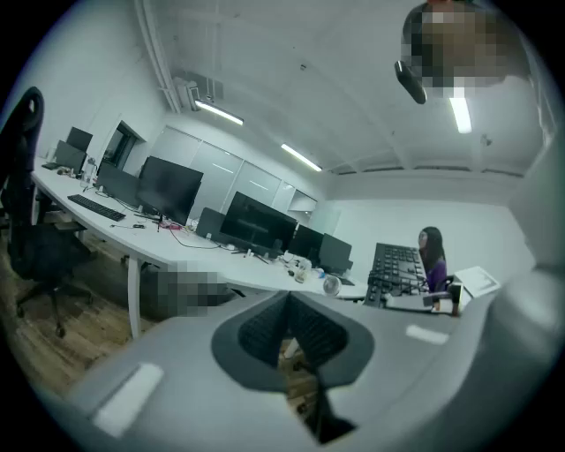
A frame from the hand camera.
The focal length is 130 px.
[request] depth of the spot at (282, 189)
No need to be exact. Reply in plain English.
[reply] From the viewpoint of this photo, the spot at (282, 189) is 3.9 meters away.
[request] depth of the spot at (313, 282)
No need to be exact. Reply in plain English.
[reply] From the viewpoint of this photo, the spot at (313, 282) is 1.1 meters away.
[request] depth of the spot at (392, 195)
No need to be exact. Reply in plain English.
[reply] From the viewpoint of this photo, the spot at (392, 195) is 2.6 meters away.
[request] depth of the spot at (330, 172)
No need to be exact. Reply in plain English.
[reply] From the viewpoint of this photo, the spot at (330, 172) is 4.6 meters away.
